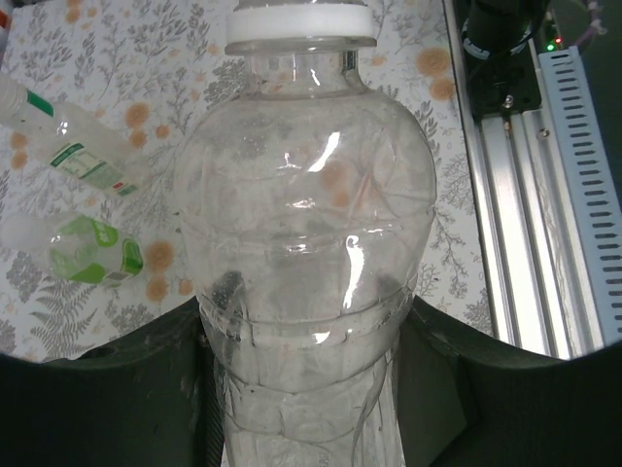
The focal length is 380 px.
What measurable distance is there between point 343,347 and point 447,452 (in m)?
0.029

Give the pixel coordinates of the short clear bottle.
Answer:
[306,243]

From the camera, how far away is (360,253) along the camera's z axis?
0.070 m

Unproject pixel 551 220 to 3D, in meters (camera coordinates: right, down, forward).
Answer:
(0.247, -0.014, 0.381)

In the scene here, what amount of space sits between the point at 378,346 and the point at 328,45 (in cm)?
6.1

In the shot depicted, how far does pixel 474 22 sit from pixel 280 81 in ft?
1.386

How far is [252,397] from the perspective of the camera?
0.267 feet

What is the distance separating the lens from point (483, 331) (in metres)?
0.369

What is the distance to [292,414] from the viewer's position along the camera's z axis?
0.268 ft

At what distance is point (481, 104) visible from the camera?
417 mm

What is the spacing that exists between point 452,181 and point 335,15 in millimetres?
379

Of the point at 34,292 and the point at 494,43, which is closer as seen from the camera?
the point at 494,43

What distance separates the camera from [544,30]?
0.444 m

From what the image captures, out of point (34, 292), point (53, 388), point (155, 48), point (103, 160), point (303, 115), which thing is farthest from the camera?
point (155, 48)

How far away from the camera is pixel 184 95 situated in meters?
0.529

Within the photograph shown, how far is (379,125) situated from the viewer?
74 millimetres

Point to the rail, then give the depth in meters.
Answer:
(525, 196), 0.393 meters

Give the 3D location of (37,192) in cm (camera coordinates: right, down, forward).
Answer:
(-39.0, -6.1, 54.5)

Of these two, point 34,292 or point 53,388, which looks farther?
point 34,292
